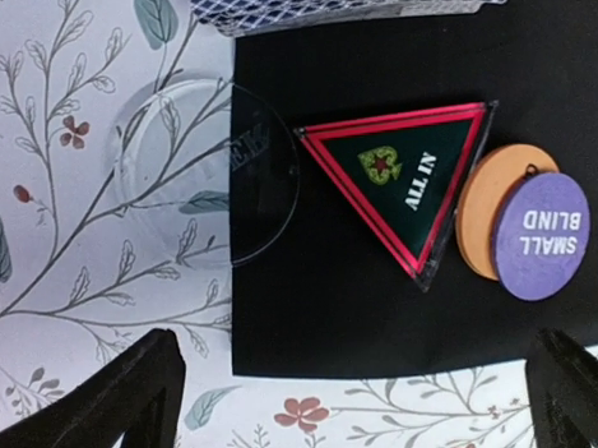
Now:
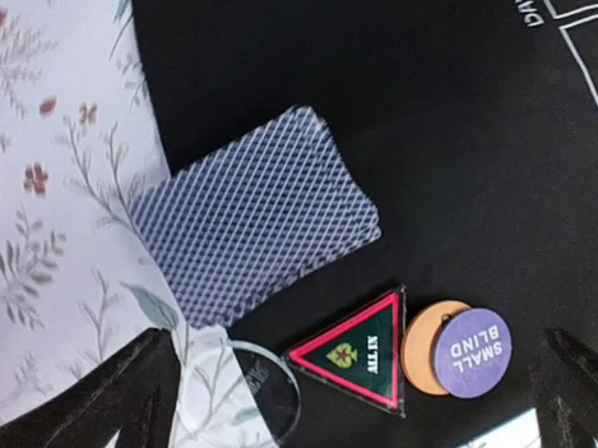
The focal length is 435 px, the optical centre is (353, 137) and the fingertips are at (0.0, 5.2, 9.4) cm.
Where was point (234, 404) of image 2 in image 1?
[198, 179]
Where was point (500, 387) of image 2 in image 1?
[555, 299]
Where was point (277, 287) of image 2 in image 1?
[346, 0]
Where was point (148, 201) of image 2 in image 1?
out of view
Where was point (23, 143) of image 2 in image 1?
out of view
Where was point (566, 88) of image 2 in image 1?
out of view
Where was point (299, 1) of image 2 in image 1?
out of view
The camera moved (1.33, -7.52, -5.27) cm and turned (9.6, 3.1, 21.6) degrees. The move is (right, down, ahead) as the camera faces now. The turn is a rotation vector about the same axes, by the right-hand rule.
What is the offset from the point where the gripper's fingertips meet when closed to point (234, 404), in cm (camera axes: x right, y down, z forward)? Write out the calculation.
Match in image 1: (198, 179)
Lens distortion: too large to triangulate
Depth by eye ≈ 18.0 cm
Right of the camera ≈ -5.8 cm
Down from the camera ≈ 13.0 cm
Offset = (right, down, depth) - fingertips = (-5.8, 13.0, 18.0) - (0.0, 5.2, 9.4) = (-5.8, 7.8, 8.6) cm
Between the fingers? no
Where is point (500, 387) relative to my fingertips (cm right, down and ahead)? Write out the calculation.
Match in image 1: (555, 299)
Lens distortion: large, but it mostly cancels out here
Without the rotation = (555, 299) rotated by (-9.6, -3.1, -21.6) degrees = (599, 293)
Disparity in x = 599 - 500 = 99 px
Pixels from centre = 599 - 353 = 246 px
Depth = (focal length * move right - pixels from centre * move ahead) / disparity = (435 * 1.33 - 246 * (-5.27)) / 99 = (578.55 - (-1296.42)) / 99 = 1874.97 / 99 = 18.9 cm
Right of the camera ≈ 7.6 cm
Down from the camera ≈ 12.7 cm
Offset = (right, down, depth) - fingertips = (7.6, 12.7, 18.9) - (0.0, 5.2, 9.4) = (7.6, 7.5, 9.5) cm
Between the fingers? no
